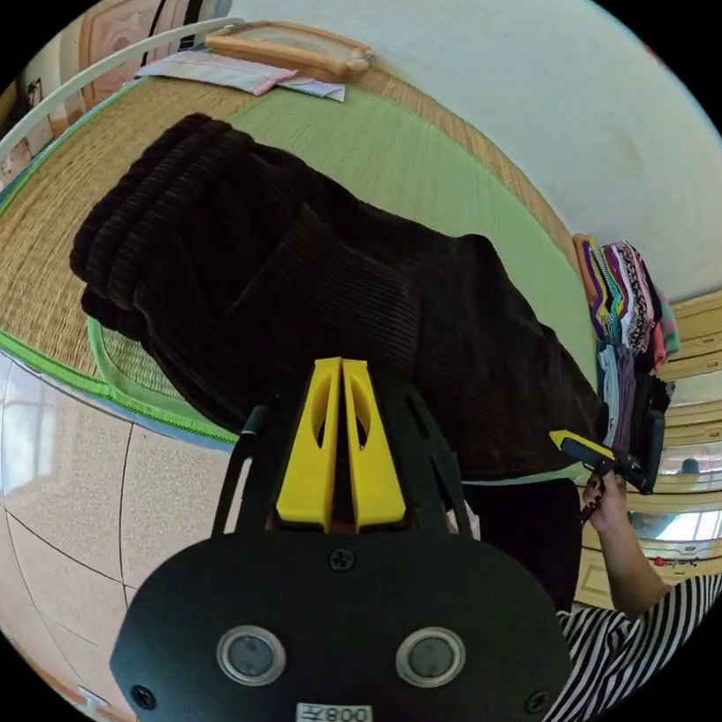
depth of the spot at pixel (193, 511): 63.9 centimeters
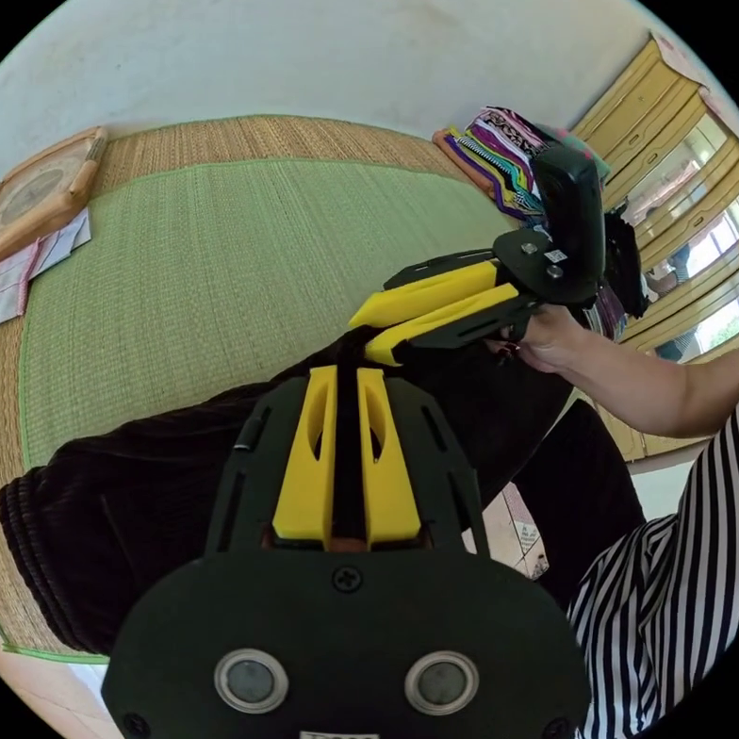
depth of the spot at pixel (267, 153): 46.0 centimeters
